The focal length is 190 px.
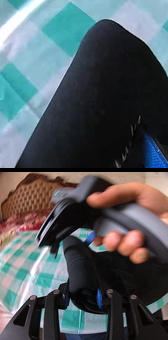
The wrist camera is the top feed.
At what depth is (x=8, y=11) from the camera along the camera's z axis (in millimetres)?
251

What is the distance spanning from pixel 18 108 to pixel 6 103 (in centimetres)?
1.8

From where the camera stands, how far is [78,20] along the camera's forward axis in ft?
0.788

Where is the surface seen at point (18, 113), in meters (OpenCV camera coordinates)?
(-0.084, 0.039, 0.227)

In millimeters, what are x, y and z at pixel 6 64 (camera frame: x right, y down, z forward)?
(-106, -26, 239)

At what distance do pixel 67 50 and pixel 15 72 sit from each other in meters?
0.077

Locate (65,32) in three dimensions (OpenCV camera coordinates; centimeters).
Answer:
(-2.4, -6.9, 24.0)

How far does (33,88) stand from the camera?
0.232m

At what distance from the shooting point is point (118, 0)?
0.241 metres

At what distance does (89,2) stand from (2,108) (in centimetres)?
18.9

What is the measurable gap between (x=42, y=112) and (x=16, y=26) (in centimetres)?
12.9

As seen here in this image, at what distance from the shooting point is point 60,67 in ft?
0.765

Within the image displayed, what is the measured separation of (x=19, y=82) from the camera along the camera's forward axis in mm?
235

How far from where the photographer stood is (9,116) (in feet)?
0.747

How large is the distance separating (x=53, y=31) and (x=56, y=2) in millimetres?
48

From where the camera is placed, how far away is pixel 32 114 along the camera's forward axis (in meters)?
0.226

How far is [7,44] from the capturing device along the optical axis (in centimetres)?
24.4
